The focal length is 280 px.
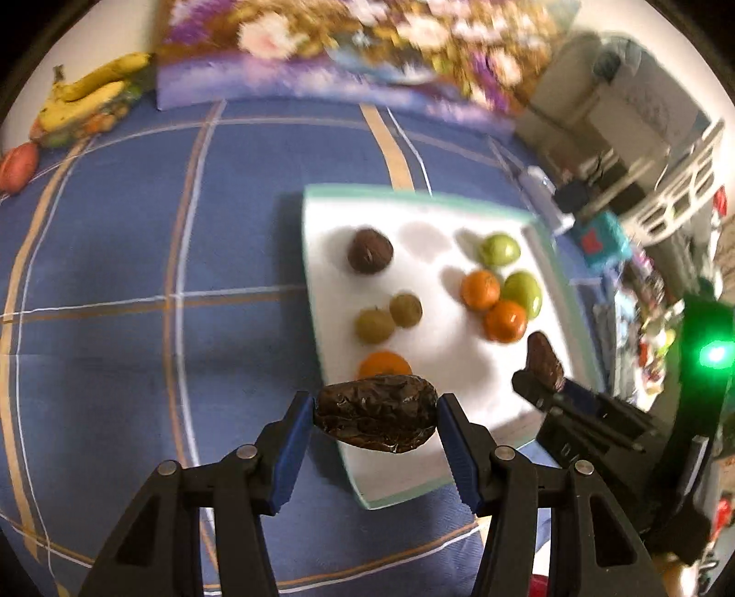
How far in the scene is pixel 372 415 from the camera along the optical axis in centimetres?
11.3

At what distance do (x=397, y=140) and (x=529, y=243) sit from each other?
21.6 cm

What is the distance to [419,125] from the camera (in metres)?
0.340

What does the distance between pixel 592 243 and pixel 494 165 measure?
0.214m

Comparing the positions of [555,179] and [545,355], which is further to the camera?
[555,179]

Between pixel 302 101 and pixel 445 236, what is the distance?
0.270 metres

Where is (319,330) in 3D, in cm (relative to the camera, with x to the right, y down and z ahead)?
(-3.6, 0.5, 19.2)

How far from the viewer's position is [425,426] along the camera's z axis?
0.115 meters

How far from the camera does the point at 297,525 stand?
144 millimetres

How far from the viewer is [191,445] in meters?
0.141

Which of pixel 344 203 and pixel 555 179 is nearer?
pixel 344 203

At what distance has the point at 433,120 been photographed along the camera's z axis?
360 millimetres

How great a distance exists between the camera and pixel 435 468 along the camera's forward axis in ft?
0.608

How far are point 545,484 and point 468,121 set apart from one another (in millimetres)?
511

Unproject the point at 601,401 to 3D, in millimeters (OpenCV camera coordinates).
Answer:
(161, 55, 143)

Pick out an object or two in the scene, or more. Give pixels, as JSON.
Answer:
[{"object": "blue cloth", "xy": [115, 257]}, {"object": "red apple", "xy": [19, 166]}]

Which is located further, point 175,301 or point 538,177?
point 538,177

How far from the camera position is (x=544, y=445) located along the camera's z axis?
0.107 metres
